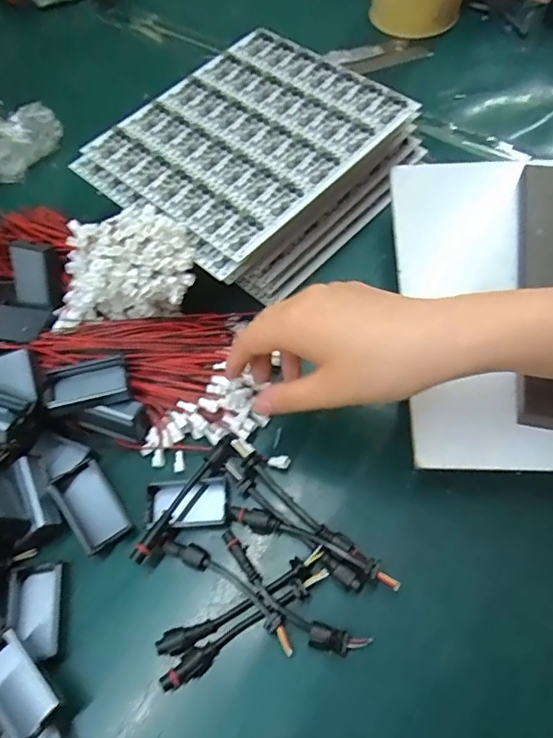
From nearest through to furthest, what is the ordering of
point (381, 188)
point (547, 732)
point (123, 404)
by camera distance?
point (547, 732) → point (123, 404) → point (381, 188)

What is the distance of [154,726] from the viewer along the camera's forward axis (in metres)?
0.280

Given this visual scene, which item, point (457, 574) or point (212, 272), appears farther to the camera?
point (212, 272)

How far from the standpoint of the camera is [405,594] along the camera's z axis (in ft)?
1.000

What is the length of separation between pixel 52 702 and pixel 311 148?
1.261 feet

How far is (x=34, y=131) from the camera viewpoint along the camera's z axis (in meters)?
0.472

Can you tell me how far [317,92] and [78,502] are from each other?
13.98 inches

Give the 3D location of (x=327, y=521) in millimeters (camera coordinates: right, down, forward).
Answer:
(32, 94, 322)

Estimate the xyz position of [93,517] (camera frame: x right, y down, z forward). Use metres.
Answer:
(-0.115, 0.093, 0.327)

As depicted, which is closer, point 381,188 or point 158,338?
point 158,338

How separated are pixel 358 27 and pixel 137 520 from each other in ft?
1.900

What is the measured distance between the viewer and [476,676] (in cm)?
28.2

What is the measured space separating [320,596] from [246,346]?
0.154m

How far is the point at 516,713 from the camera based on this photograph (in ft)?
0.888

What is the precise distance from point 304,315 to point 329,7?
1.704ft

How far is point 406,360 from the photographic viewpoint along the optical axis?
258mm

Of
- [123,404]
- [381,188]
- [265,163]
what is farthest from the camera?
[381,188]

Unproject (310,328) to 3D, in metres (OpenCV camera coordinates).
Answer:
(0.018, -0.021, 0.272)

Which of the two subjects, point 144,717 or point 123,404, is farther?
point 123,404

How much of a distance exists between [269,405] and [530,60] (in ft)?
1.628

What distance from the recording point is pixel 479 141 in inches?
18.83

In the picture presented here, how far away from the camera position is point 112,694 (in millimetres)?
293

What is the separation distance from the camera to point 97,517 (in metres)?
0.327
